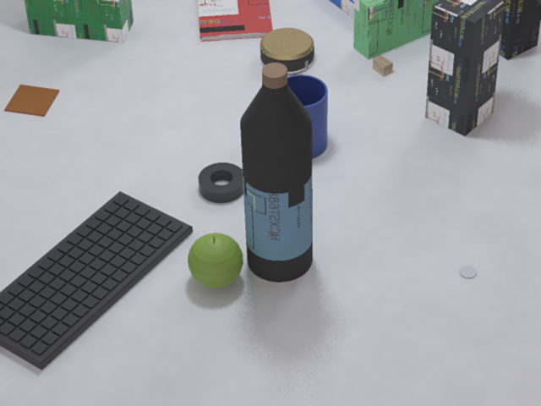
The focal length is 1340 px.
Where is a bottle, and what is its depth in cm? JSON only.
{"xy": [277, 180], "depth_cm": 164.2}
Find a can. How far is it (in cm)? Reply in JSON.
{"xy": [287, 49], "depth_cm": 208.7}
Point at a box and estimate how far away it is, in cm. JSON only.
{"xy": [463, 62], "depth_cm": 189.3}
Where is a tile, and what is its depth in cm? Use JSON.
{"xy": [32, 100], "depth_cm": 205.9}
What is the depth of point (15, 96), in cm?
206.7
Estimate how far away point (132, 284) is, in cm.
175.4
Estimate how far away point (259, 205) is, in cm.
167.8
